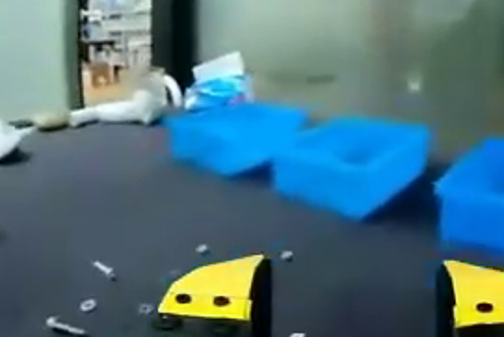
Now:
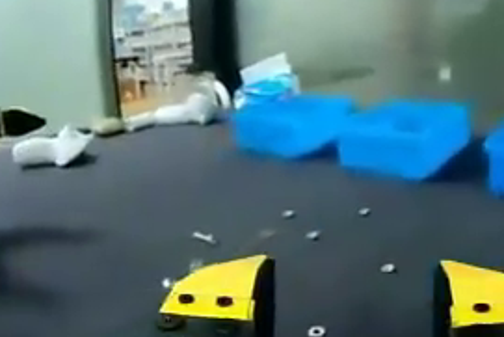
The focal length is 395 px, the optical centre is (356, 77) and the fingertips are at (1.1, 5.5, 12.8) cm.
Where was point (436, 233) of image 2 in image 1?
[373, 282]
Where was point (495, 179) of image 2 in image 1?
[447, 229]
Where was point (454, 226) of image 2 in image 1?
[396, 274]
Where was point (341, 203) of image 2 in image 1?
[271, 235]
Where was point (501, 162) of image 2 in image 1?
[455, 210]
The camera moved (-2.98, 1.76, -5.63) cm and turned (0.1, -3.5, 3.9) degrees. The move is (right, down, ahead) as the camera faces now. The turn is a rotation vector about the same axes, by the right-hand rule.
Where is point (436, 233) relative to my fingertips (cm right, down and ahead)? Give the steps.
Same point in image 1: (373, 282)
Lens distortion: too large to triangulate
Depth by eye ~ 29.0 cm
Right of the camera ~ 6.3 cm
Down from the camera ~ 12.3 cm
From the fingertips = (right, down, depth) - fingertips = (6.3, 12.3, 29.0) - (1.1, 5.5, 12.8) = (5.2, 6.8, 16.2) cm
Between the fingers? no
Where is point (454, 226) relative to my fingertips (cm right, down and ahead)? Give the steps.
Same point in image 1: (396, 274)
Lens distortion: too large to triangulate
Depth by eye ~ 29.8 cm
Right of the camera ~ 8.0 cm
Down from the camera ~ 12.1 cm
From the fingertips = (right, down, depth) - fingertips = (8.0, 12.1, 29.8) - (1.1, 5.5, 12.8) = (6.9, 6.6, 17.0) cm
Between the fingers? no
